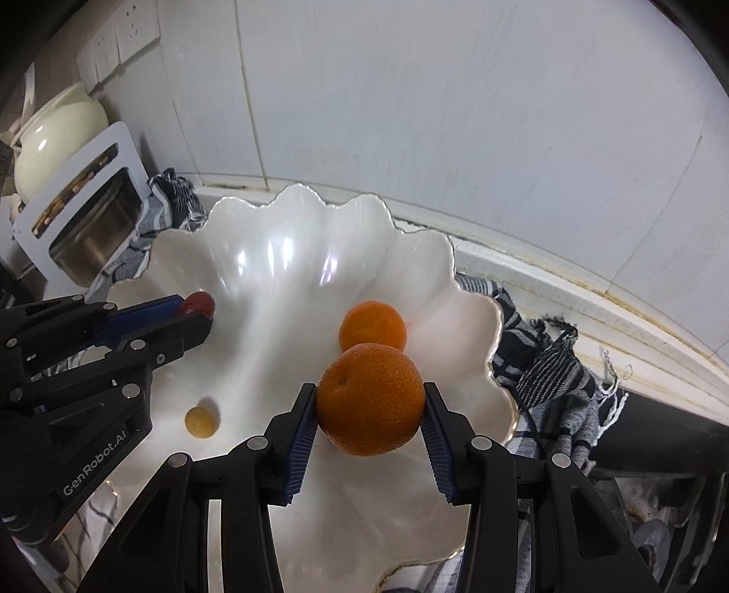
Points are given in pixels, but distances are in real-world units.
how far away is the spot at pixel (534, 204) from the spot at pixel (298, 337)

0.202 m

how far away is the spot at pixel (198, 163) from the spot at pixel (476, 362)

0.334 m

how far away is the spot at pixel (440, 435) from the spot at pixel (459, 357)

0.089 m

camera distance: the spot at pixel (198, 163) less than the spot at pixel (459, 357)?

nope

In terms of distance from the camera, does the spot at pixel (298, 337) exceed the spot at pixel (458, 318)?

yep

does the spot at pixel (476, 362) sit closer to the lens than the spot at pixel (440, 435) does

nope

